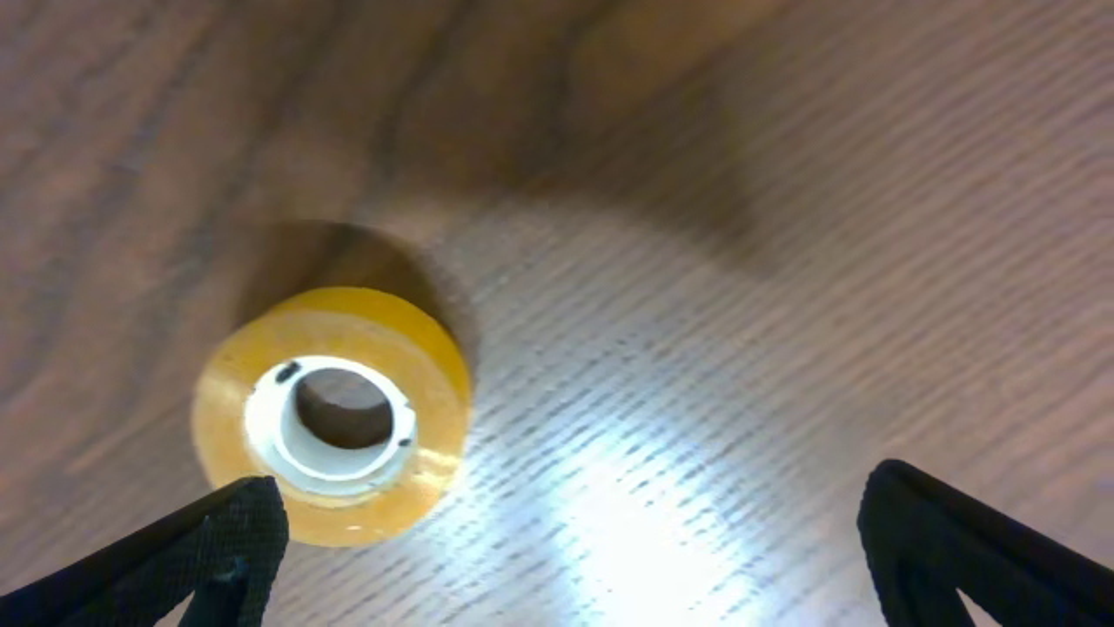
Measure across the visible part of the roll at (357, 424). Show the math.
True size ≈ 5.4 cm
Opposite edges: (228, 338), (448, 485)
Apparent size = sqrt((448 - 228)^2 + (485 - 338)^2) = 265 px
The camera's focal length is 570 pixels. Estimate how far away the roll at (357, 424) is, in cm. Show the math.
Distance = focal length * true size / apparent size = 570 * 5.4 / 265 = 11.6 cm
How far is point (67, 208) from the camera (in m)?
0.120
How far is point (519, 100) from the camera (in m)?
0.117
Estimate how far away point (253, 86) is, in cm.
11.4
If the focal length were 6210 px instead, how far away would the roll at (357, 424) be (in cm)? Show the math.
Distance = focal length * true size / apparent size = 6210 * 5.4 / 265 = 126.5 cm
